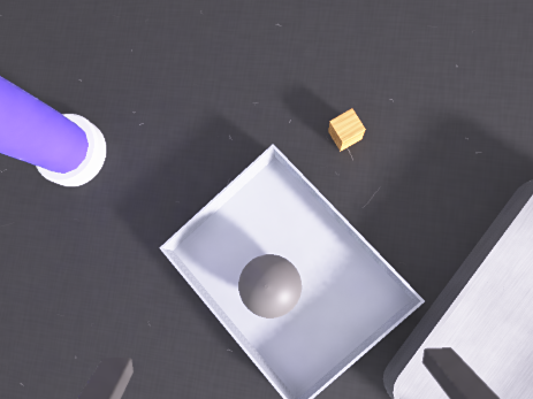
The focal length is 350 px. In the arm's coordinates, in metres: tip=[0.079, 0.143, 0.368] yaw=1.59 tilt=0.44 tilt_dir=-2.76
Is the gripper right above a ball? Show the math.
Ball: at (269, 285)
Going straight down, the gripper lands at: (298, 305)
Offset right in the image ≈ -0.025 m
Offset up in the image ≈ 0.024 m
Image right, in the arm's axes = (cos(yaw), sin(yaw)) = (cos(1.59), sin(1.59)) = (-0.019, 1.000)
Image up, in the arm's axes = (-sin(yaw), cos(yaw)) = (-1.000, -0.019)
Move = offset right × image right + offset up × image up = -0.025 × (-0.019, 1.000) + 0.024 × (-1.000, -0.019) = (-0.024, -0.025) m
New position = tip + move = (0.079, 0.143) + (-0.024, -0.025) = (0.055, 0.118) m
Length of the move = √((-0.024)² + (-0.025)²) = 0.035 m
Lined up (within 0.02 m)? 0.035 ≥ 0.02, so no
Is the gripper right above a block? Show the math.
Block: at (345, 129)
Going straight down, the gripper lands at: (298, 305)
Offset right in the image ≈ 0.060 m
Offset up in the image ≈ 0.191 m
Image right, in the arm's axes = (cos(yaw), sin(yaw)) = (cos(1.59), sin(1.59)) = (-0.019, 1.000)
Image up, in the arm's axes = (-sin(yaw), cos(yaw)) = (-1.000, -0.019)
Move = offset right × image right + offset up × image up = 0.060 × (-0.019, 1.000) + 0.191 × (-1.000, -0.019) = (-0.192, 0.056) m
New position = tip + move = (0.079, 0.143) + (-0.192, 0.056) = (-0.113, 0.199) m
Length of the move = √((-0.192)² + 0.056²) = 0.200 m
Lined up (within 0.02 m)? 0.200 ≥ 0.02, so no
